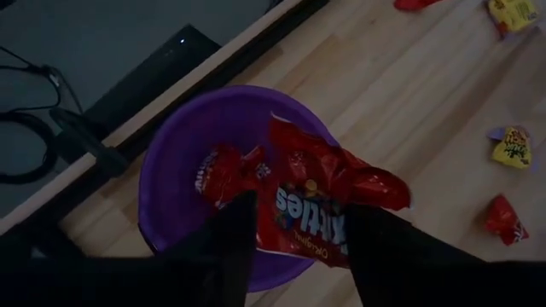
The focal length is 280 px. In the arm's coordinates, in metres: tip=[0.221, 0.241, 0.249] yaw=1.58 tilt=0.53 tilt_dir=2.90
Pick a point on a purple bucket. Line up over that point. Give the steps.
Purple bucket: at (163, 182)
Where the gripper would land: (299, 204)
Gap right in the image ≈ -0.087 m
Gap up in the image ≈ 0.018 m
Image right, in the arm's axes = (cos(yaw), sin(yaw)) = (cos(1.58), sin(1.58)) = (-0.009, 1.000)
Image up, in the arm's axes = (-sin(yaw), cos(yaw)) = (-1.000, -0.009)
Move = gap right × image right + gap up × image up = -0.087 × (-0.009, 1.000) + 0.018 × (-1.000, -0.009) = (-0.017, -0.087) m
Goal = tip + move = (0.221, 0.241) + (-0.017, -0.087) = (0.204, 0.154) m
Length of the move = √((-0.017)² + (-0.087)²) = 0.089 m
Lined up to begin with (within 0.02 m)? 0.089 ≥ 0.02, so no
